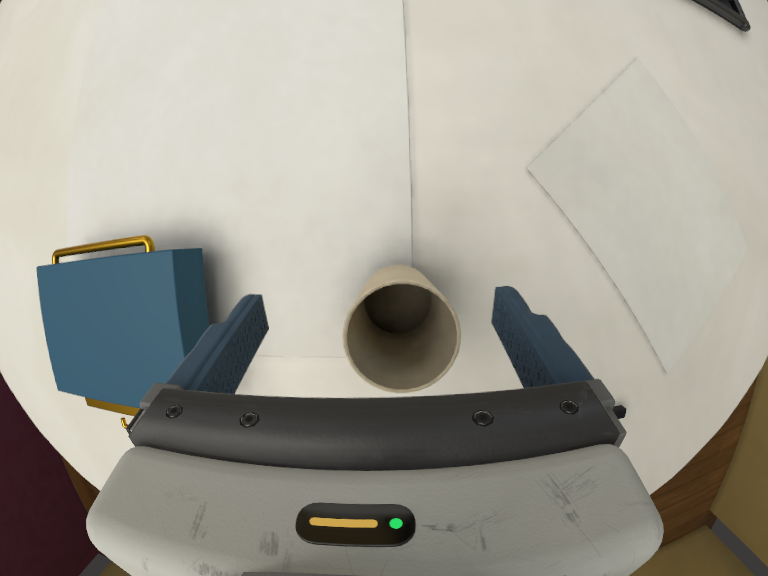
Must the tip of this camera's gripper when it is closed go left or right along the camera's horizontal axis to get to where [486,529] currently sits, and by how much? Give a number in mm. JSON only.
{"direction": "right", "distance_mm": 19}

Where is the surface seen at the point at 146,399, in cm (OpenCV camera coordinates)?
(-7.2, 3.4, 8.4)

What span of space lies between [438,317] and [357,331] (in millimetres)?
71

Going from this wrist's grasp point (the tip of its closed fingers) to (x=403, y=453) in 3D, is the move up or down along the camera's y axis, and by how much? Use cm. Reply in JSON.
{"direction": "down", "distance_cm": 2.1}

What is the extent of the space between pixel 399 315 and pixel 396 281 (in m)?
0.15

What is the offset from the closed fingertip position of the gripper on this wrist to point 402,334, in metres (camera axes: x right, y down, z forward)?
(0.021, 0.036, 0.179)

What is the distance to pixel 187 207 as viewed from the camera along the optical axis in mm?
337

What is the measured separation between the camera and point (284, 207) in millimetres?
336

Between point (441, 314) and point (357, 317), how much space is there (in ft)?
0.22

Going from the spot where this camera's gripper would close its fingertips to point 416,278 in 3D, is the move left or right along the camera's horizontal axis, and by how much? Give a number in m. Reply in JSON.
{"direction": "right", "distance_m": 0.023}

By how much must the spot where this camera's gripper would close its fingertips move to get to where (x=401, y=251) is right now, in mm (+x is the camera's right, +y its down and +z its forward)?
(20, -46, 175)

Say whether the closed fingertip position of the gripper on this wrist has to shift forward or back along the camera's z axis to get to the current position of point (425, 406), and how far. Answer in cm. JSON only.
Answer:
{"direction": "back", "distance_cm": 9.1}

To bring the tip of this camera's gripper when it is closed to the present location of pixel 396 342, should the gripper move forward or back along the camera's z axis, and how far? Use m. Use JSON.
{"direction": "forward", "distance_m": 0.152}

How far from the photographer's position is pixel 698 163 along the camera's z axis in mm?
312

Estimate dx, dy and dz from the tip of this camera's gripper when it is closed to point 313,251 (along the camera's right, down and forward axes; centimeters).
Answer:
(-6.8, -4.6, 17.7)

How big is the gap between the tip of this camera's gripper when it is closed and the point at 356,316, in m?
0.10

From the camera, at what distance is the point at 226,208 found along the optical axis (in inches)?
13.25

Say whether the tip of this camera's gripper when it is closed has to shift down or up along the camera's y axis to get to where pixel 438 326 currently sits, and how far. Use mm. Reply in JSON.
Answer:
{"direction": "down", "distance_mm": 21}

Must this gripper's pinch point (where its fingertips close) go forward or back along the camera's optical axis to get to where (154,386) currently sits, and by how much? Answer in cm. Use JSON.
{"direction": "back", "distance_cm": 7.4}

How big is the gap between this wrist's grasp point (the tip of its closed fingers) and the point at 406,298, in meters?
0.18
